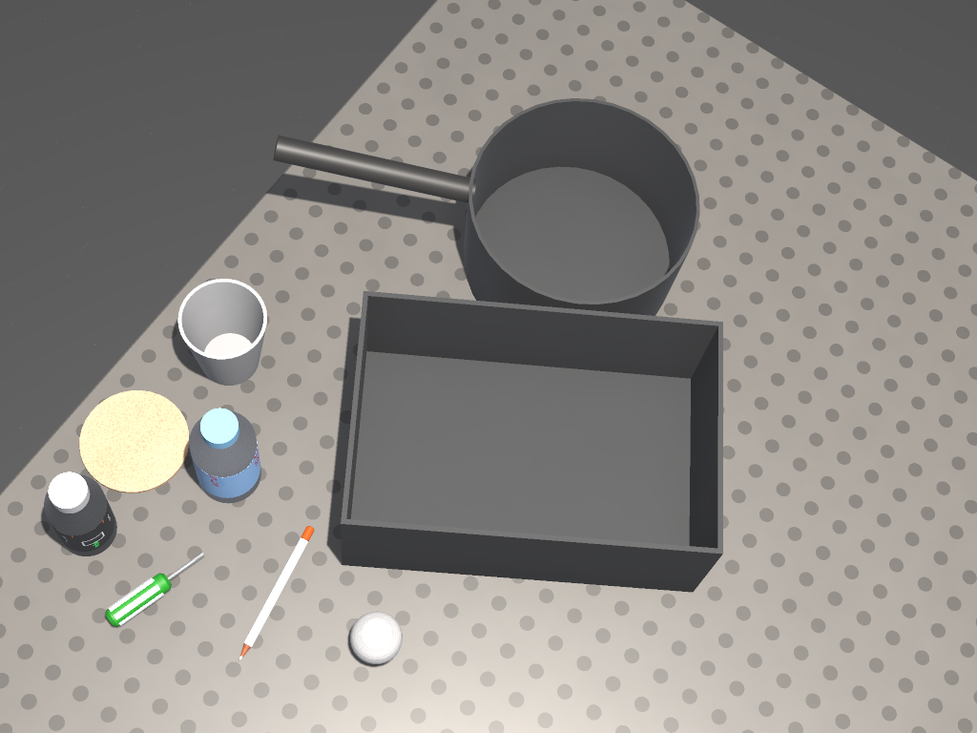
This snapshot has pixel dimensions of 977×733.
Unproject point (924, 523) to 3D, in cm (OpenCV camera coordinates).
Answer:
(38.3, 13.8, 140.5)

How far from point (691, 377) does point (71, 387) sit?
1145 millimetres

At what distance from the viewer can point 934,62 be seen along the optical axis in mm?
2607

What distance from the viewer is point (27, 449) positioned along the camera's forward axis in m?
2.236

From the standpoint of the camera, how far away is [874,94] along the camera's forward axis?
257.4 centimetres

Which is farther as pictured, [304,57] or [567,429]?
[304,57]

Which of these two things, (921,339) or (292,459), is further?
(921,339)

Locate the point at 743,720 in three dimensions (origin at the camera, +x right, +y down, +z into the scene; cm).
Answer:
(21.2, 29.3, 132.6)

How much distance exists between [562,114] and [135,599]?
0.558 metres

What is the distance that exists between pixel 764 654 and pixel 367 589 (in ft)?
1.112

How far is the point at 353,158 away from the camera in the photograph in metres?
1.347

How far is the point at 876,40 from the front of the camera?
2614 mm

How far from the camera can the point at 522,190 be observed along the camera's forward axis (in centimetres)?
149.5

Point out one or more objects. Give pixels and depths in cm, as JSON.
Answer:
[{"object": "coaster", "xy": [135, 442], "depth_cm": 137.2}, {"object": "ball", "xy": [376, 638], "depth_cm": 128.5}]

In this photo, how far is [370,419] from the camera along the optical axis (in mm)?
1398

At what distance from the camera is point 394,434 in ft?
4.574

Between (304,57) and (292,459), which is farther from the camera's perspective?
(304,57)

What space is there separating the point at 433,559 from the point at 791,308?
1.375ft
